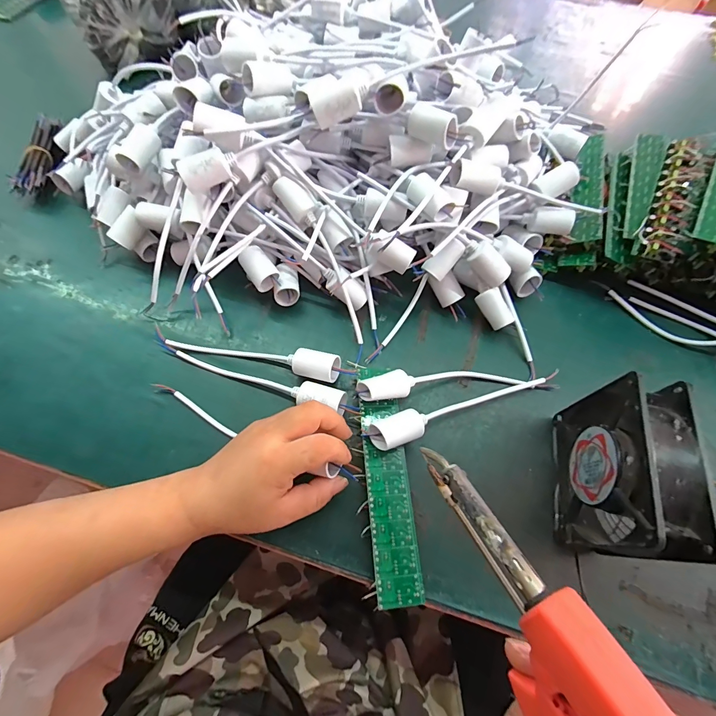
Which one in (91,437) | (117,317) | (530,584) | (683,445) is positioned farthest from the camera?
(117,317)

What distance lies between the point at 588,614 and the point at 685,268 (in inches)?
16.45

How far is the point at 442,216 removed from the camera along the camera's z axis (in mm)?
360

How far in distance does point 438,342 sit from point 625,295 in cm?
23.9

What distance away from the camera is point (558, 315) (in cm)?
42.8

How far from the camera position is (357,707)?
329 millimetres

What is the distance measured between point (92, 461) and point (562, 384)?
1.545ft

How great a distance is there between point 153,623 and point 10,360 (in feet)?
1.058

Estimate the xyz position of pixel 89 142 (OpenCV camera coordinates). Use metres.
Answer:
(-0.336, -0.270, 0.451)

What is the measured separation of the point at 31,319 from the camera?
404mm

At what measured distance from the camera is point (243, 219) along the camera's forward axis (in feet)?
1.286

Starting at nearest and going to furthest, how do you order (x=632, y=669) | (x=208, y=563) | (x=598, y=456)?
(x=632, y=669) → (x=598, y=456) → (x=208, y=563)

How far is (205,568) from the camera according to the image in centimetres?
46.2

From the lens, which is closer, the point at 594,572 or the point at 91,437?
the point at 594,572

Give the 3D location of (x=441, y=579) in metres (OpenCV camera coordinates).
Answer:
(0.070, 0.186, 0.303)

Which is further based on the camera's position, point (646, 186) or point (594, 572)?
point (646, 186)

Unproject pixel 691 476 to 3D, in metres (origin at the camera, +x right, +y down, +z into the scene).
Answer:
(0.215, 0.076, 0.232)

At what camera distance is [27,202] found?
0.476 meters

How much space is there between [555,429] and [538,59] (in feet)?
2.385

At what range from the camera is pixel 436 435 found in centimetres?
36.0

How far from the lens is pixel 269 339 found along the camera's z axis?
399 millimetres

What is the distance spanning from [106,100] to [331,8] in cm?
31.9

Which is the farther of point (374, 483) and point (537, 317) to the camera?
point (537, 317)
